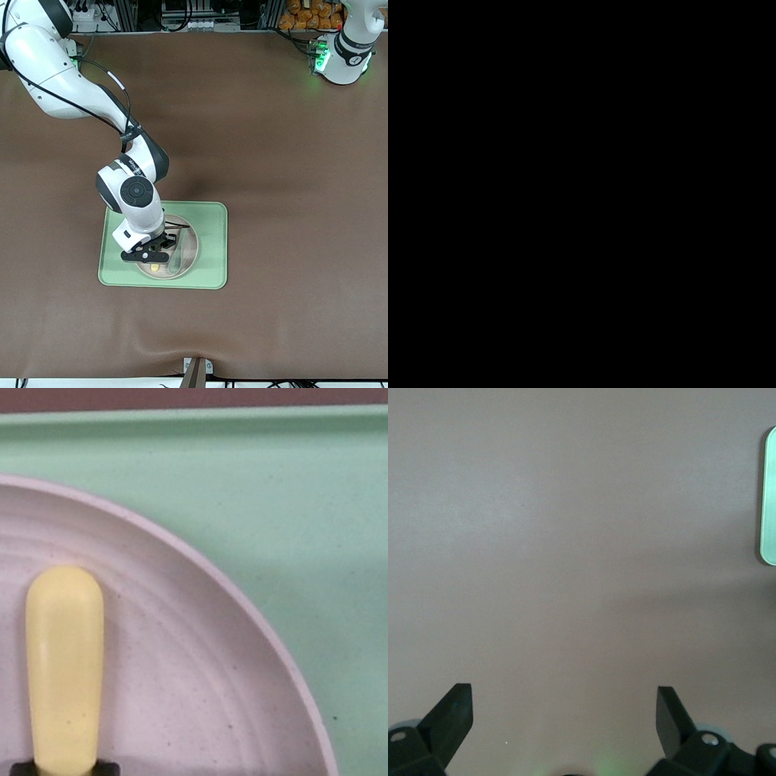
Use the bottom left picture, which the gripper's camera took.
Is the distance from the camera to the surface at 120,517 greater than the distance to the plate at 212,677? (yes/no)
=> no
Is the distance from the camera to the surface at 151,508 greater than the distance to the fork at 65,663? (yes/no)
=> yes
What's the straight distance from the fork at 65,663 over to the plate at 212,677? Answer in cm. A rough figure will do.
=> 4 cm
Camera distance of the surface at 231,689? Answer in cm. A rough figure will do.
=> 16 cm
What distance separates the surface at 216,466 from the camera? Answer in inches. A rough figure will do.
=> 7 in
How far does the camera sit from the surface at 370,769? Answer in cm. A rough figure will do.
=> 18 cm
